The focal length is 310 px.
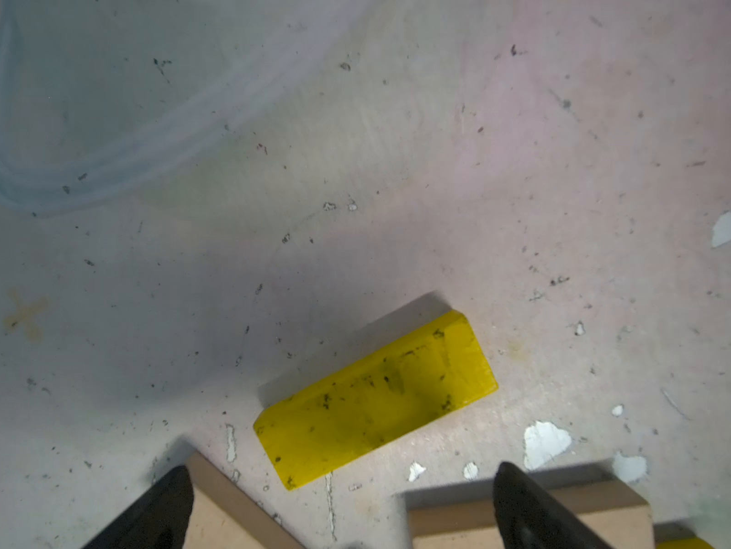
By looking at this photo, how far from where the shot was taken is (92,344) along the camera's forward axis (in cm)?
12.2

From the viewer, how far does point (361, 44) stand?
0.119 meters

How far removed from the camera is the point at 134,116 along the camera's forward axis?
0.117 m

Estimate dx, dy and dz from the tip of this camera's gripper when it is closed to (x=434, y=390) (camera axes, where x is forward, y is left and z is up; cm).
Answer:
(2.3, -3.3, 1.6)

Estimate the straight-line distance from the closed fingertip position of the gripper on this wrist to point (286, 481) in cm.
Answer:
4.0

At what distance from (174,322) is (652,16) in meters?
0.207

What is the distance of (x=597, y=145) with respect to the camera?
123 mm

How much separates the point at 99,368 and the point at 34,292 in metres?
0.041

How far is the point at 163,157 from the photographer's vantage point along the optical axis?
0.389ft

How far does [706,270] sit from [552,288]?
2.22 inches

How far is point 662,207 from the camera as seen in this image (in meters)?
0.126

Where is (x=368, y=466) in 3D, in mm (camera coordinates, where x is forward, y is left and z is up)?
(129, -1, -78)

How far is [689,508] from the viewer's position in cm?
13.3

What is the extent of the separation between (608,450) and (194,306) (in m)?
0.180

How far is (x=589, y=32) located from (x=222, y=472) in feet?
0.707

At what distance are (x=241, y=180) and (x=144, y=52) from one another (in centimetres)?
5.8

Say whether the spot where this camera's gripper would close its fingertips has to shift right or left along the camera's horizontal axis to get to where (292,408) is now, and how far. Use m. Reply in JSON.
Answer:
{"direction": "left", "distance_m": 0.022}

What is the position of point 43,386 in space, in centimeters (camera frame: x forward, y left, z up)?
(12.3, 14.3, -4.6)

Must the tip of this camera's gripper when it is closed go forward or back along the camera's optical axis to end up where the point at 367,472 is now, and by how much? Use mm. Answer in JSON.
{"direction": "forward", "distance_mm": 37}

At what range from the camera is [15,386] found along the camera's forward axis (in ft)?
0.401

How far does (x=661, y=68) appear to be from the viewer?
123 mm

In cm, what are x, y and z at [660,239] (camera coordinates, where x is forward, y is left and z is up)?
(12.6, -11.0, 1.2)
